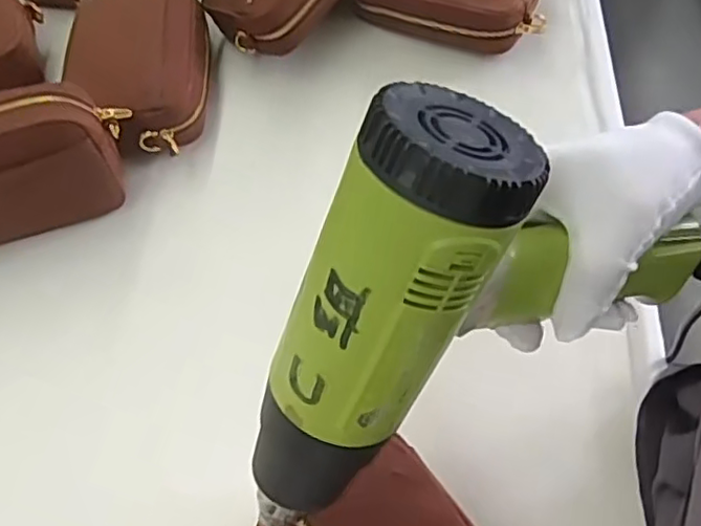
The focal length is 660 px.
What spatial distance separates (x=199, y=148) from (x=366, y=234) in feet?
1.45

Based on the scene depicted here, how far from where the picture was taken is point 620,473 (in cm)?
49.6

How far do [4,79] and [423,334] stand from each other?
1.815 ft

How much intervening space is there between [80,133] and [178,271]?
141 millimetres

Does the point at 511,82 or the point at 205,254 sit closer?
the point at 205,254

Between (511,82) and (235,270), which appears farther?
(511,82)

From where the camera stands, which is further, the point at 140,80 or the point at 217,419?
the point at 140,80

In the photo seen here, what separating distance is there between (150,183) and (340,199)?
0.42 metres

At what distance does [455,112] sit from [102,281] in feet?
1.39

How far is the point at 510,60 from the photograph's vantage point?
27.40 inches

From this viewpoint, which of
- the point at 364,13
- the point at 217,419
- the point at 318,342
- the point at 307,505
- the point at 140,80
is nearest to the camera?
the point at 318,342

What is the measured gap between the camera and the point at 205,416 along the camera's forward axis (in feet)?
1.85

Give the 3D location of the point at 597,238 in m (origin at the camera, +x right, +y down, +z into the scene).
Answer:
(0.106, -0.010, 0.279)

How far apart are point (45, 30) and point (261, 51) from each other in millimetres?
243

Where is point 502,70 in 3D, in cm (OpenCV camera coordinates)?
(15.8, -20.0, 68.6)

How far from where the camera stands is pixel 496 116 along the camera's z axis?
0.26m

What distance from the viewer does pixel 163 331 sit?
58.2 cm

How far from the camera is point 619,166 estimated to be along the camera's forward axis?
288 millimetres

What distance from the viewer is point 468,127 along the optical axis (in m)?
0.24

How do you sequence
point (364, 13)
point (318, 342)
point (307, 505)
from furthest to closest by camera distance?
point (364, 13)
point (307, 505)
point (318, 342)

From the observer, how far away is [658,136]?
29.5 cm

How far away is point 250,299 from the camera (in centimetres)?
59.7

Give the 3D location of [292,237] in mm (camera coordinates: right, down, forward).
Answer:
(-53, -24, 612)
